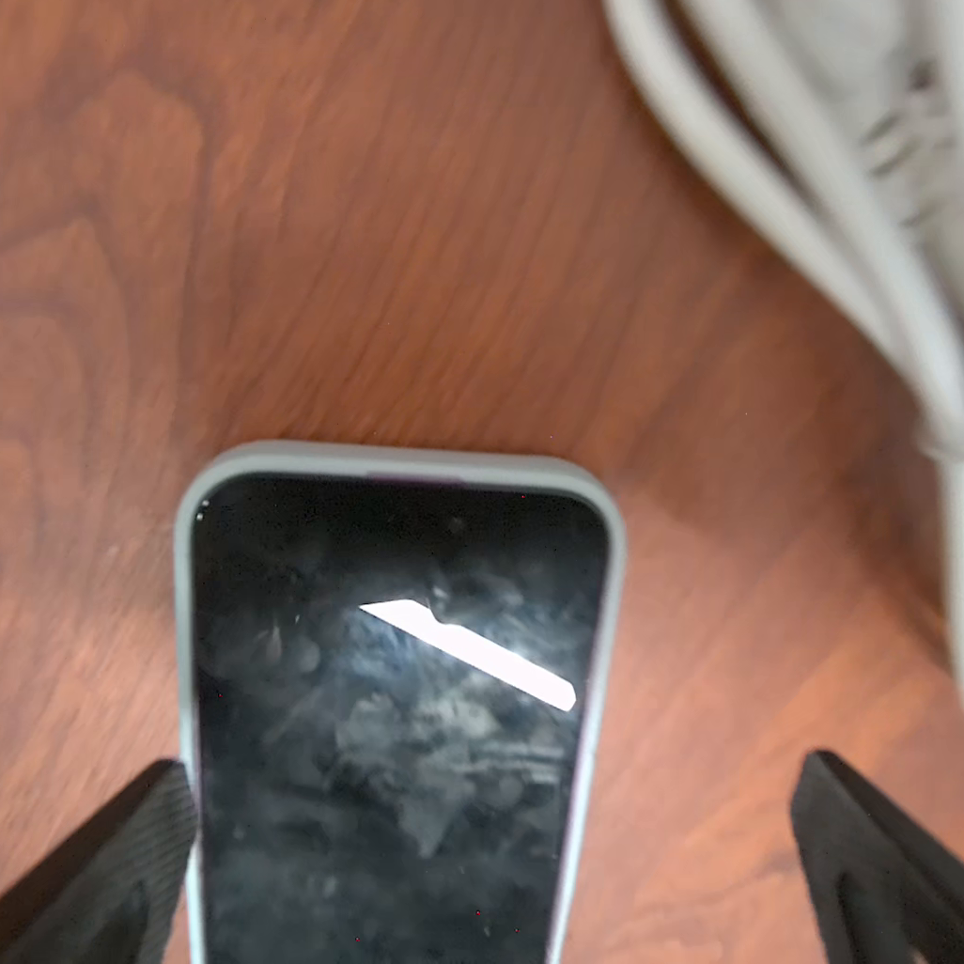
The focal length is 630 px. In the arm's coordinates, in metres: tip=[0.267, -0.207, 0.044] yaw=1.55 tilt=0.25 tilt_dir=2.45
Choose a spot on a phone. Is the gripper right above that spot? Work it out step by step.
Phone: at (397, 590)
Spot straight below the gripper: (484, 670)
Offset right in the picture: about -0.014 m
Offset up in the picture: about 0.017 m
Picture right, in the arm's axes = (cos(yaw), sin(yaw)) = (cos(1.55), sin(1.55)) = (0.021, 1.000)
Picture up, in the arm's axes = (-sin(yaw), cos(yaw)) = (-1.000, 0.021)
Move = offset right * picture right + offset up * picture up = -0.014 * (0.021, 1.000) + 0.017 * (-1.000, 0.021) = (-0.017, -0.014) m
New position = tip + move = (0.267, -0.207) + (-0.017, -0.014) = (0.250, -0.221) m
Distance to move = sqrt((-0.017)^2 + (-0.014)^2) = 0.022 m
Lined up (within 0.02 m)? 0.022 >= 0.02, so no
